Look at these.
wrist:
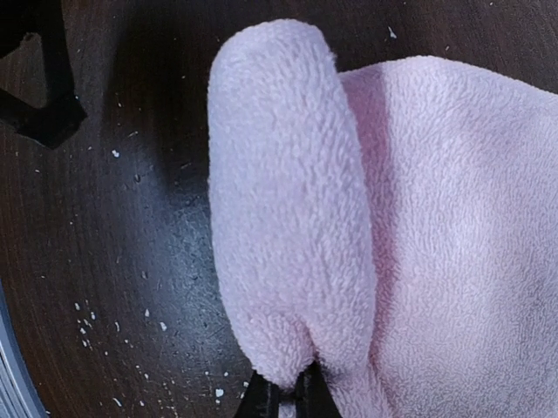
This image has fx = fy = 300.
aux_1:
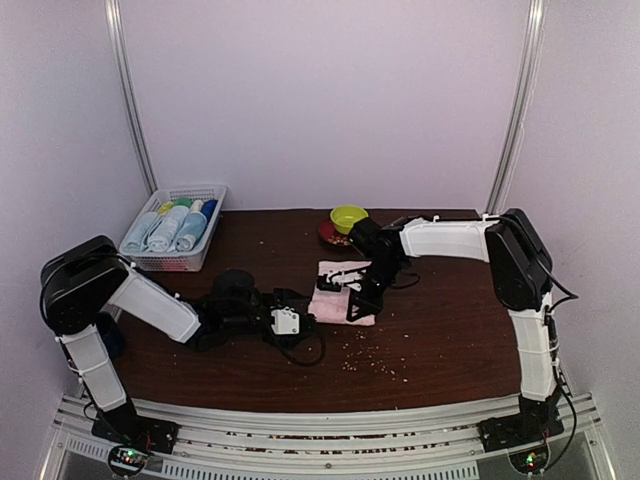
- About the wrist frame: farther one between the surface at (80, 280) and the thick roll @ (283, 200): The surface at (80, 280).
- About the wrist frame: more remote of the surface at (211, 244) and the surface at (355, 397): The surface at (211, 244).
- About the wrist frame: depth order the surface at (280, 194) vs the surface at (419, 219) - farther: The surface at (419, 219).
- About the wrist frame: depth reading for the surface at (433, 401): 3.4 inches.
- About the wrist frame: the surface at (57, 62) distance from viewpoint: 3.0 inches.
